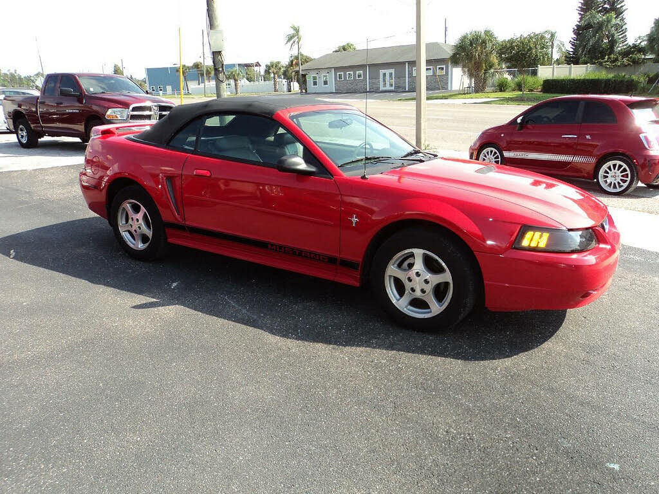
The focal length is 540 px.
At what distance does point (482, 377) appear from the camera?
10.6 ft

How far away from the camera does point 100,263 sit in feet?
17.5

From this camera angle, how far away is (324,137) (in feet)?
14.2

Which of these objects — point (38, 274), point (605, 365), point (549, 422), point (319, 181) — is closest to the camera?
point (549, 422)

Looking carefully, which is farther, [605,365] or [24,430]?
[605,365]

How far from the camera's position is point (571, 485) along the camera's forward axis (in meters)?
2.37

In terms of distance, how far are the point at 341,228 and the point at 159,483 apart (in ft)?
6.88

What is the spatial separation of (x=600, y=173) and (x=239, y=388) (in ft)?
24.5

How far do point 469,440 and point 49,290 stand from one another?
3.73 metres

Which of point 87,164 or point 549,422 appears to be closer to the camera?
point 549,422

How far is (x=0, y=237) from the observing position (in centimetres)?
630

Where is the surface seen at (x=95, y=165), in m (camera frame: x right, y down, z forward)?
(-2.33, -0.81, 5.42)

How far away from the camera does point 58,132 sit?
1357 centimetres

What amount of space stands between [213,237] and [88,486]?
8.38 feet

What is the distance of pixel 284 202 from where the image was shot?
4133 millimetres

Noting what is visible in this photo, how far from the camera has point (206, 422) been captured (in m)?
2.82

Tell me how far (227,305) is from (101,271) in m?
1.58

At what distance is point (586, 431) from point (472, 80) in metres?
45.8

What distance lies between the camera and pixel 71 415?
9.49ft

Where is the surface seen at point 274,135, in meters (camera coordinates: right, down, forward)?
(-0.44, -0.89, 4.35)

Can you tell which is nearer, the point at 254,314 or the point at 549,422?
the point at 549,422

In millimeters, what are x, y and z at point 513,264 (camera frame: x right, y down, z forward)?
(1142, 110, 3381)

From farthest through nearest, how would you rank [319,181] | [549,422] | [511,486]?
[319,181] > [549,422] > [511,486]
